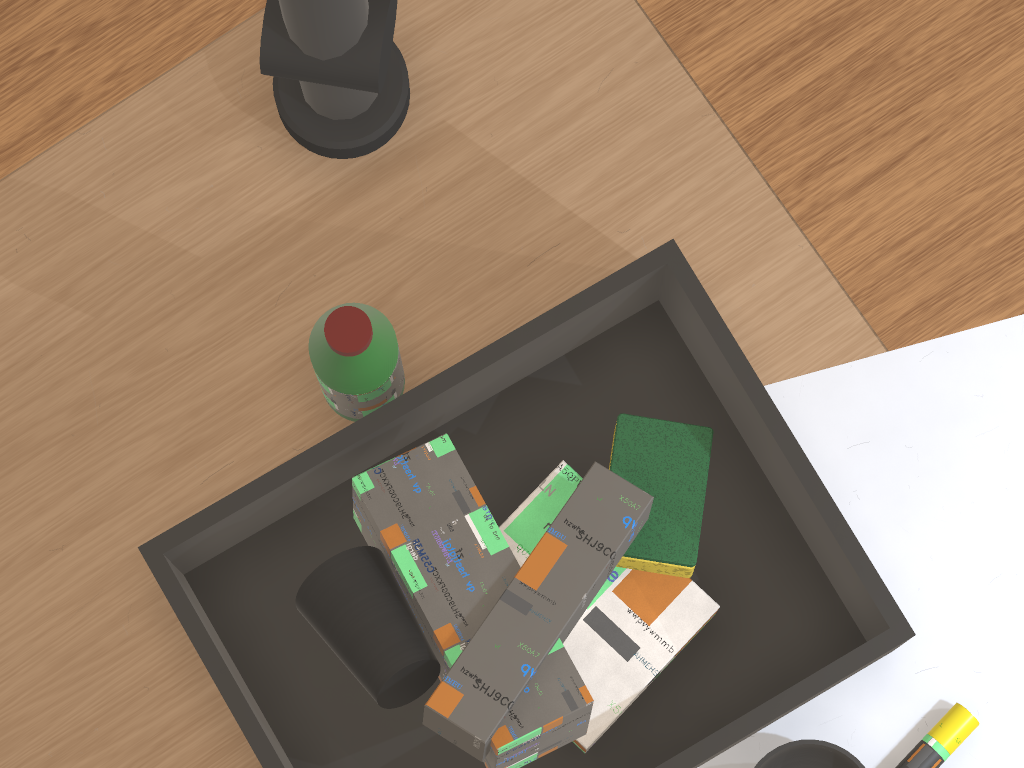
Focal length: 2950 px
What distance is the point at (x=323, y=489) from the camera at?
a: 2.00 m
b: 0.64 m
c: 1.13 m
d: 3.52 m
a

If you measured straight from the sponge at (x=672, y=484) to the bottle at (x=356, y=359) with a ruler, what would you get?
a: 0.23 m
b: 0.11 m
a

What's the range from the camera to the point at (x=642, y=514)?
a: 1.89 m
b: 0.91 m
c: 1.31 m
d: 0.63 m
a

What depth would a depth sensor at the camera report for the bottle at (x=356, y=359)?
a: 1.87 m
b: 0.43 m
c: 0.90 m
a

